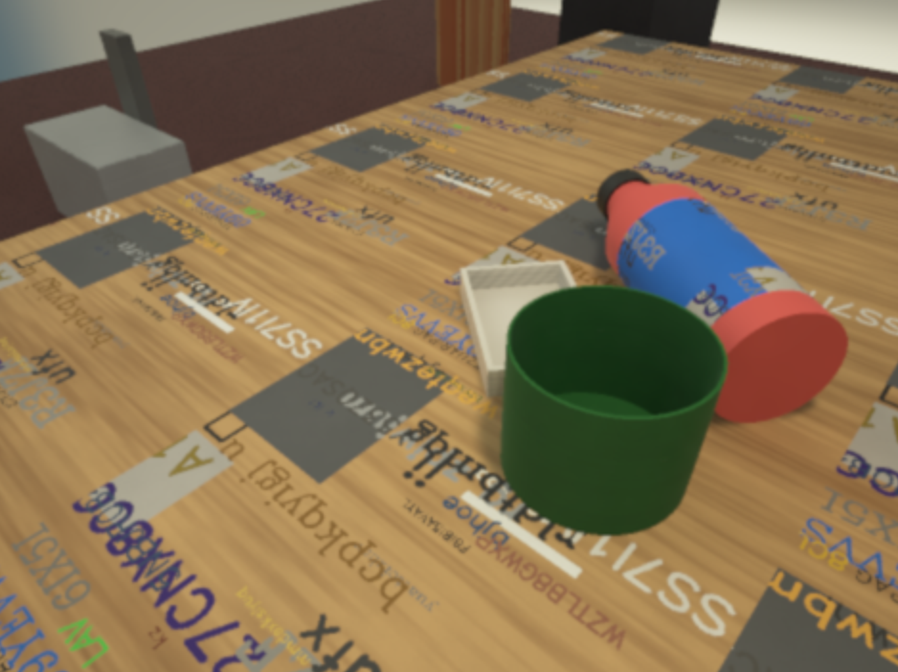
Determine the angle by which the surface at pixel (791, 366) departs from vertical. 0 degrees
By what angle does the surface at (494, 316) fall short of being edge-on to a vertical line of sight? 90 degrees
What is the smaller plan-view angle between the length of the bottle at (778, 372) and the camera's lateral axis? 80 degrees
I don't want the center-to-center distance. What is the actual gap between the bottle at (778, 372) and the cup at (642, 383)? 1.0 cm
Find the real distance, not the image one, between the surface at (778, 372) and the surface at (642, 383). 5.0 cm
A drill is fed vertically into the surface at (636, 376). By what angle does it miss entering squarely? 90 degrees
